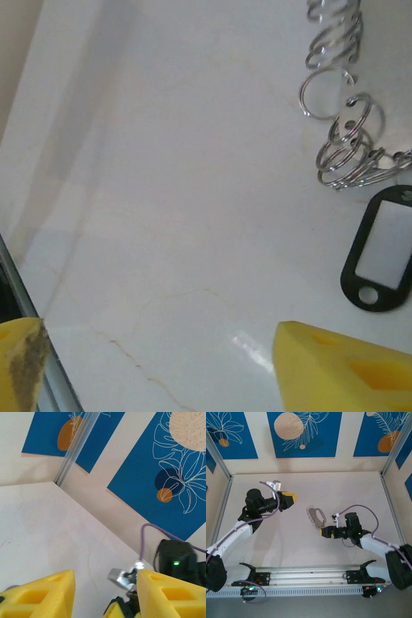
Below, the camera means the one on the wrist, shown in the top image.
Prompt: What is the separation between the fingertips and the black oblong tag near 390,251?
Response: 9.6 cm

